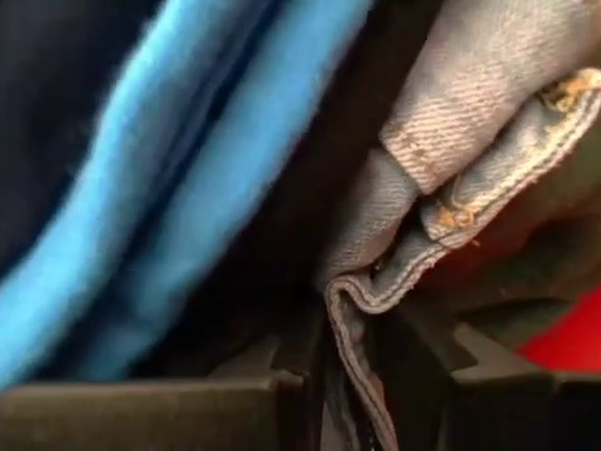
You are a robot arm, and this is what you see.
Depth of the denim shirt located at (470,164) from the viewer? Give it in inches.
roughly 3.1 inches

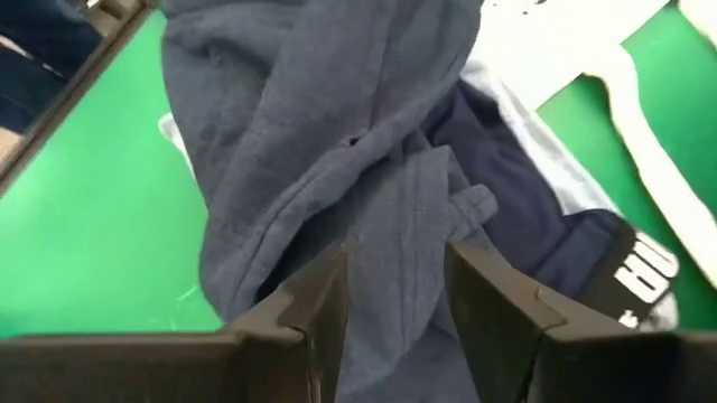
Depth of the surface at (645,207) from the viewer? Give it in inches.
roughly 12.1 inches

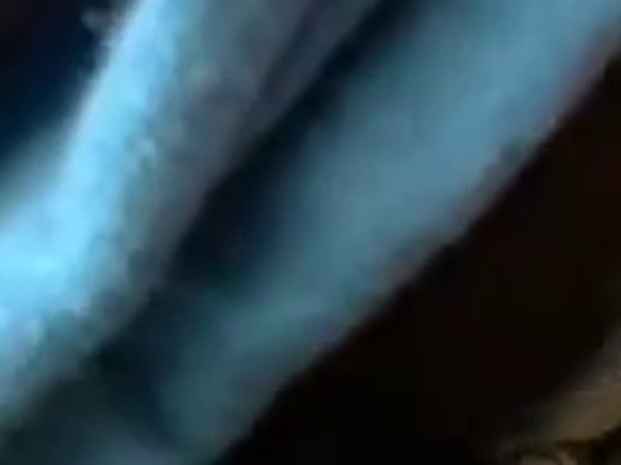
Depth of the surface at (149,406) from the viewer? Give it in inches.
roughly 2.5 inches

